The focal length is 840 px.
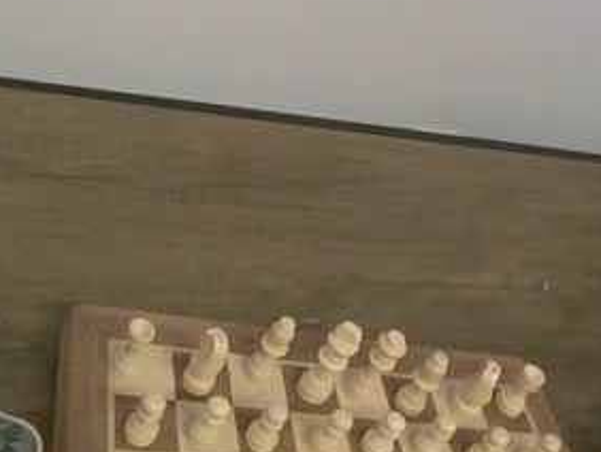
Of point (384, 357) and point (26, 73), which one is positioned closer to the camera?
point (384, 357)

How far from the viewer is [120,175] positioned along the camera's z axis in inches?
22.29

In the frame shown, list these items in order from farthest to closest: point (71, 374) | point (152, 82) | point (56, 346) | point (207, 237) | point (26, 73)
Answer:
point (152, 82) → point (26, 73) → point (207, 237) → point (56, 346) → point (71, 374)

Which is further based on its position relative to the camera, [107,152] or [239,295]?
[107,152]

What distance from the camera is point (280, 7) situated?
0.648 meters

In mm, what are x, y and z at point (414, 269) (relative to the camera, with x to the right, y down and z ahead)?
(81, 30, 612)

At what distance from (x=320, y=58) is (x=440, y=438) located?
0.352 metres

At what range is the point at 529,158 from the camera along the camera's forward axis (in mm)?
795

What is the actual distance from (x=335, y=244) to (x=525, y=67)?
30.2 cm

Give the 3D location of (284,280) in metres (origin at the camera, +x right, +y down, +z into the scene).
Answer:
(-0.011, 0.035, 0.554)

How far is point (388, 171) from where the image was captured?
69.1 centimetres

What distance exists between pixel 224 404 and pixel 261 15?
0.349 metres

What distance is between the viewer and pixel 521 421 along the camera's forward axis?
509 mm

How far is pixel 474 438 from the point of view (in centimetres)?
48.4

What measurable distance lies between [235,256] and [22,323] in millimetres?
150

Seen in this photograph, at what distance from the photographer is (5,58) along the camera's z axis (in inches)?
23.91

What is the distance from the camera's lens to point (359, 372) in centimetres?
47.4

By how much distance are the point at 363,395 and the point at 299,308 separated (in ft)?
0.293

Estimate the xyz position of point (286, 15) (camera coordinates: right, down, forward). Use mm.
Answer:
(-11, -167, 655)

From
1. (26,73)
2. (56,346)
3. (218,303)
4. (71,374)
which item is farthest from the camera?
(26,73)

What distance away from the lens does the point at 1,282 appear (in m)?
0.465

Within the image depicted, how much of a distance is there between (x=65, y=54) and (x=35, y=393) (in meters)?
0.294
